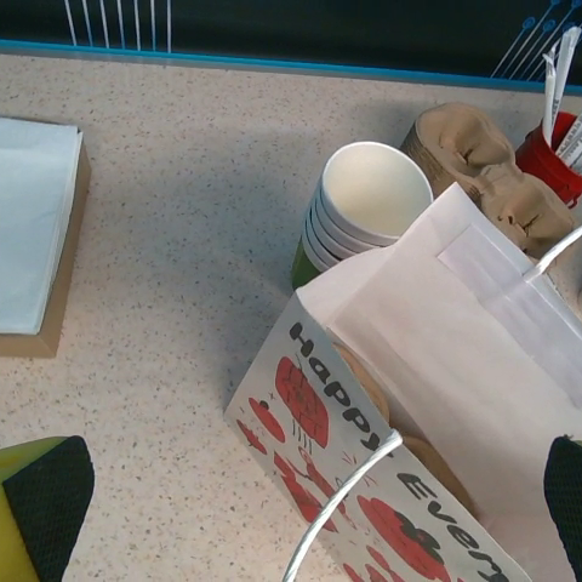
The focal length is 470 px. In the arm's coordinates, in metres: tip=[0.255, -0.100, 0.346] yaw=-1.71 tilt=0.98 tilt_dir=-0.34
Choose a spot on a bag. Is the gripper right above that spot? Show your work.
Bag: at (488, 369)
Going straight down, the gripper lands at: (202, 515)
Error right in the picture ≈ 0.162 m
Error up in the picture ≈ 0.084 m
Picture right, in the arm's axes = (cos(yaw), sin(yaw)) = (cos(-1.71), sin(-1.71)) = (-0.139, -0.990)
Picture up, in the arm's axes = (-sin(yaw), cos(yaw)) = (0.990, -0.139)
Move = error right · picture right + error up · picture up = 0.162 · (-0.139, -0.990) + 0.084 · (0.990, -0.139) = (0.061, -0.172) m
Goal = tip + move = (0.255, -0.100) + (0.061, -0.172) = (0.316, -0.272) m
Distance to move = √(0.061² + (-0.172)²) = 0.182 m
Lined up (within 0.02 m)? 0.182 ≥ 0.02, so no
